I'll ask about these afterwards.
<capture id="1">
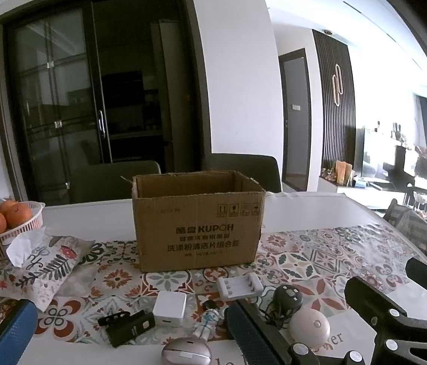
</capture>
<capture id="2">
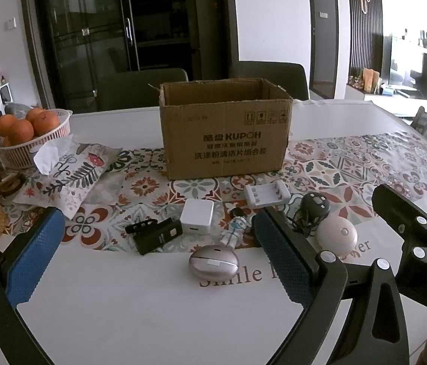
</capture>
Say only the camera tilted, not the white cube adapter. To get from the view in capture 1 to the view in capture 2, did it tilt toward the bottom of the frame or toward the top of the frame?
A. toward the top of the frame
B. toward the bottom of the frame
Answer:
B
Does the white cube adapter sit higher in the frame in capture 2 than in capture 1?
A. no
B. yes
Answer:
B
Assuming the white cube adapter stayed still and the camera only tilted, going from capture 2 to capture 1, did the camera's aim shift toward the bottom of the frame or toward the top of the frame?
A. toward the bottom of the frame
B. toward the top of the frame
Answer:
B
